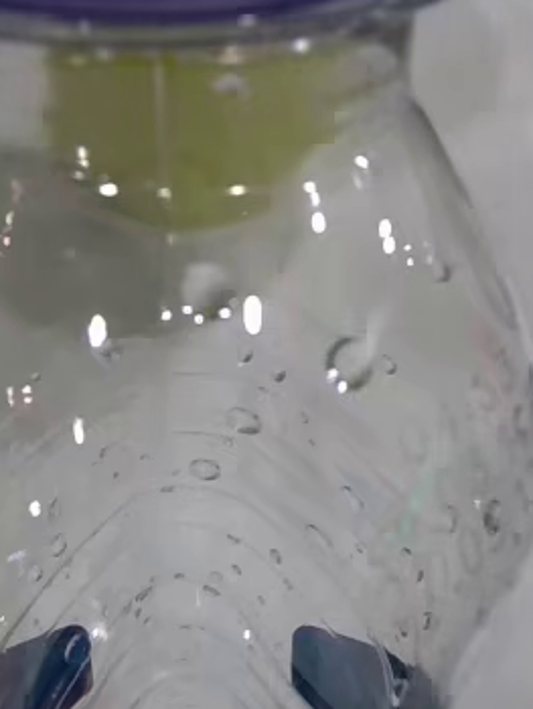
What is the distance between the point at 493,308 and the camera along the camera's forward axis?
1.562 feet

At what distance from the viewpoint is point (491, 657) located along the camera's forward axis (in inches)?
14.50

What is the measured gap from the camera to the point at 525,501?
1.355 ft

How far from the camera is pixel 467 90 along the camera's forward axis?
1.894ft

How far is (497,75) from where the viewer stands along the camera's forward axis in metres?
0.591

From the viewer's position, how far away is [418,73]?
1.896 feet
